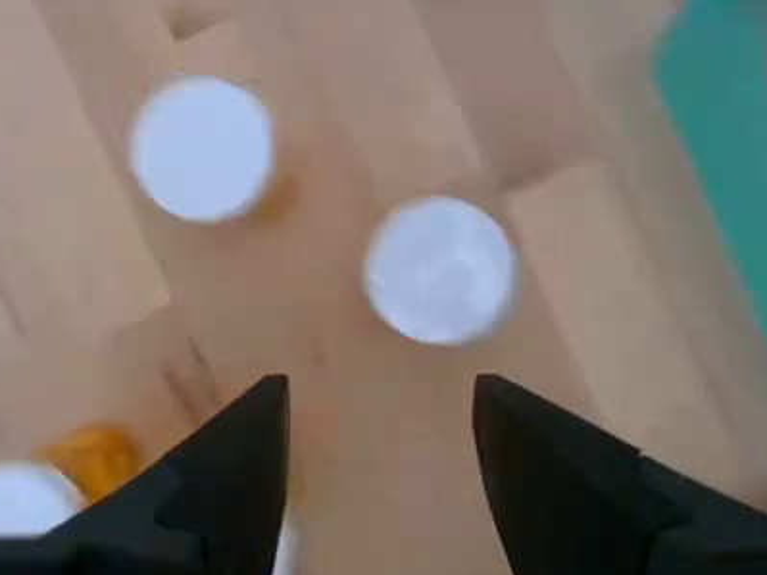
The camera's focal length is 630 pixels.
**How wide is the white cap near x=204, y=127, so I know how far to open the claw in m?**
0.045 m.

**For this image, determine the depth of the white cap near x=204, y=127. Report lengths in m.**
0.191 m.

